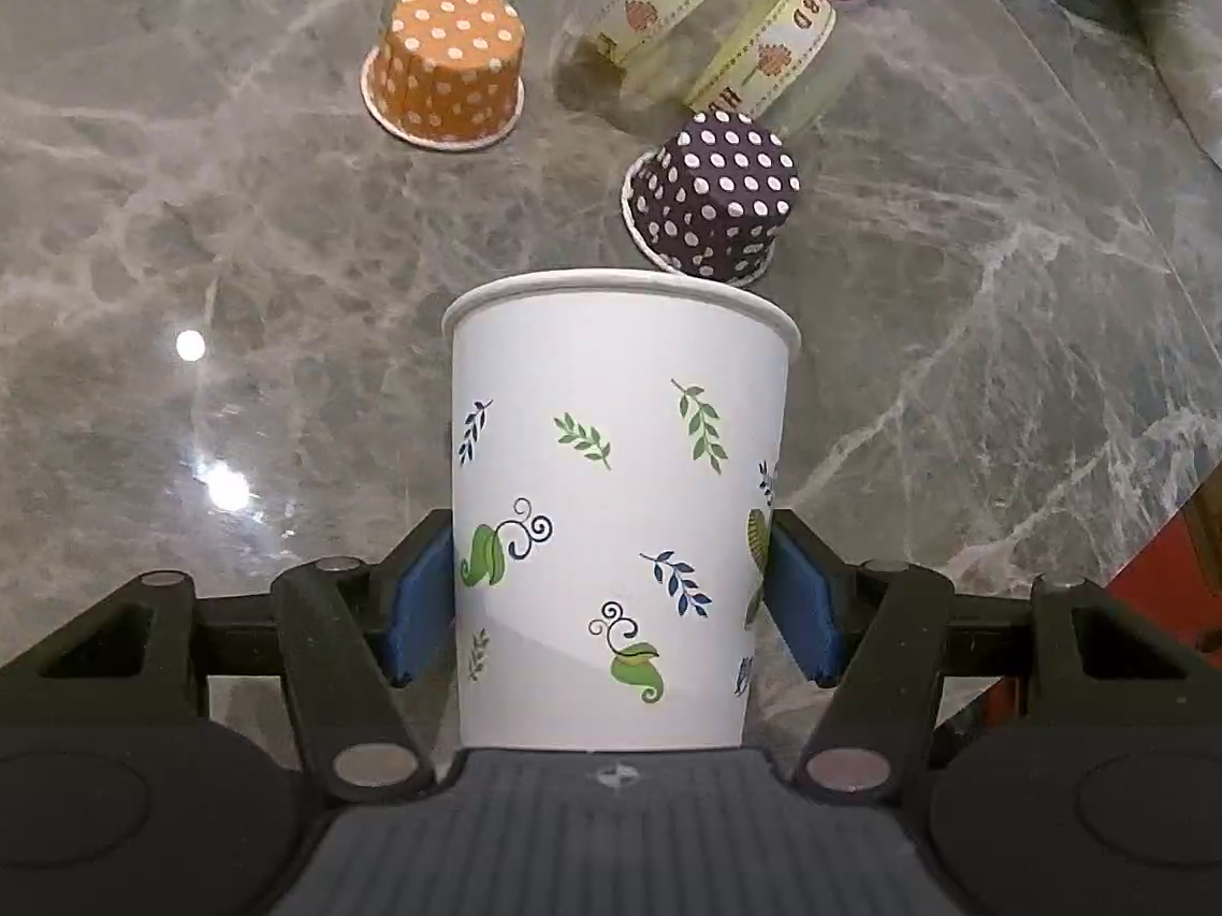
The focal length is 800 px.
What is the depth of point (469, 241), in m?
0.21
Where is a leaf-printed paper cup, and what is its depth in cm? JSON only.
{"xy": [619, 508], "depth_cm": 11.8}
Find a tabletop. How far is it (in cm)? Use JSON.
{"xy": [74, 250], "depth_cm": 17.1}
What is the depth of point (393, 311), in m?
0.20
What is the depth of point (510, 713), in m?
0.12
